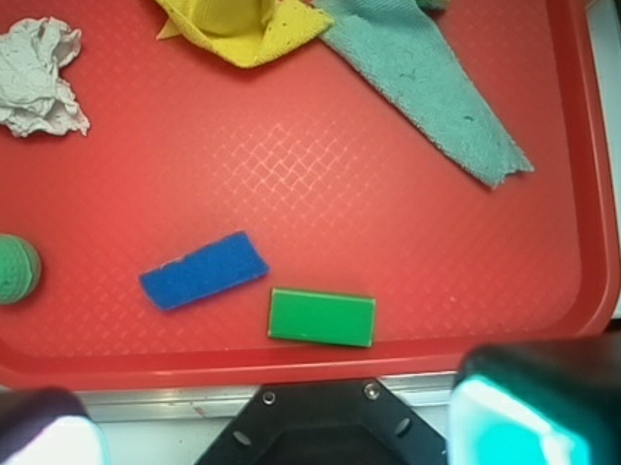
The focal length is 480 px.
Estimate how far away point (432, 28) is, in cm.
34.1
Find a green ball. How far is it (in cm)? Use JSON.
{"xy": [3, 269], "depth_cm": 30.3}
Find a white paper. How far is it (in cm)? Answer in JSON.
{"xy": [9, 77], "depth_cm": 32.5}
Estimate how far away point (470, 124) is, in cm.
34.2
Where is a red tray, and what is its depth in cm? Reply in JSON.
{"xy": [278, 169], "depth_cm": 34.2}
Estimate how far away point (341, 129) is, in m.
0.346
